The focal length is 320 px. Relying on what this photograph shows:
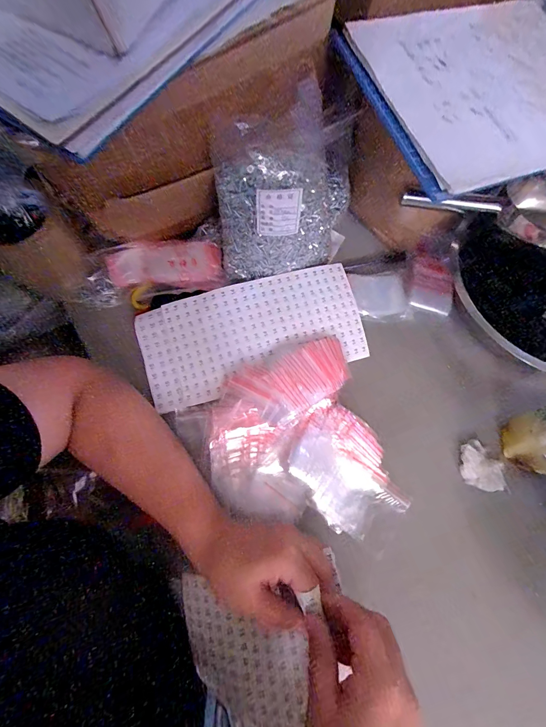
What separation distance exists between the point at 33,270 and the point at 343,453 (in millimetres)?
399

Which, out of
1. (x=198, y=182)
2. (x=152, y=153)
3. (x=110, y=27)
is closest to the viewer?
(x=110, y=27)

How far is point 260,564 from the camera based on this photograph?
27.9 cm

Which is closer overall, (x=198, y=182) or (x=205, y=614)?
(x=205, y=614)

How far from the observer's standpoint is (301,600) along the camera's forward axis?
0.27 m

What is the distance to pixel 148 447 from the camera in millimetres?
343

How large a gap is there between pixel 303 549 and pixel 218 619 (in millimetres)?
111

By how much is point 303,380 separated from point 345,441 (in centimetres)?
8.1

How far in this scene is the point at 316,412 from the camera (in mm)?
356

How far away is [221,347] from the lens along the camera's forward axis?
0.37 m

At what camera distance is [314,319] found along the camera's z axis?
39.2cm

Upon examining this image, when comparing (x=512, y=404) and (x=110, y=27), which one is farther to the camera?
(x=512, y=404)

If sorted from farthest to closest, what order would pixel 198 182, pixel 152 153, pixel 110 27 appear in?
pixel 198 182 → pixel 152 153 → pixel 110 27

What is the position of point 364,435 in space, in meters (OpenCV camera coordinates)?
(0.102, 0.081, 0.362)

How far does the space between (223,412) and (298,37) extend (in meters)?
0.37

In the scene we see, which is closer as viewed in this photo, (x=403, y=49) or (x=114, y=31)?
(x=114, y=31)

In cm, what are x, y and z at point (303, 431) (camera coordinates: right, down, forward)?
(3.3, 7.3, 35.0)

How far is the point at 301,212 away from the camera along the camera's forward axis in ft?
1.09

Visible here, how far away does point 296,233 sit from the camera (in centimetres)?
35.2

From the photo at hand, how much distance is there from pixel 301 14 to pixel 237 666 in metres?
0.59

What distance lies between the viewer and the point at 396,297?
427 millimetres

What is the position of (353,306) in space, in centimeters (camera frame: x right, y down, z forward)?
(10.1, -7.2, 40.6)

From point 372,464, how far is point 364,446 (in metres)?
0.02
